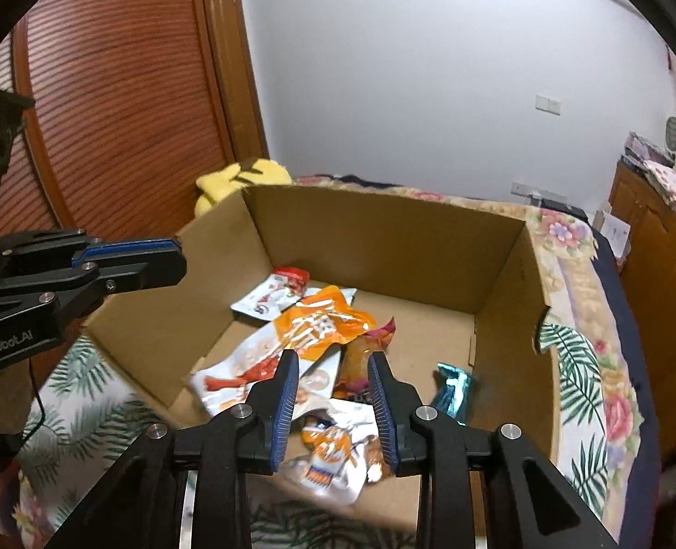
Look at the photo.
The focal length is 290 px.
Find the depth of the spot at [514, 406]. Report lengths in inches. 5.2 in from the camera.
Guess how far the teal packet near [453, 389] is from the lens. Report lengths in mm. It's about 212 mm away.
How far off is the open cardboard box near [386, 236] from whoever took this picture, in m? It's 0.276 m away.
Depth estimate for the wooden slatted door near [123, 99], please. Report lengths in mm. Its depth is about 526 mm.
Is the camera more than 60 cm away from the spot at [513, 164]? Yep.
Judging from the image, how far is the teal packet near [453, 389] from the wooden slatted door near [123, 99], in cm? I get 99.3 cm.
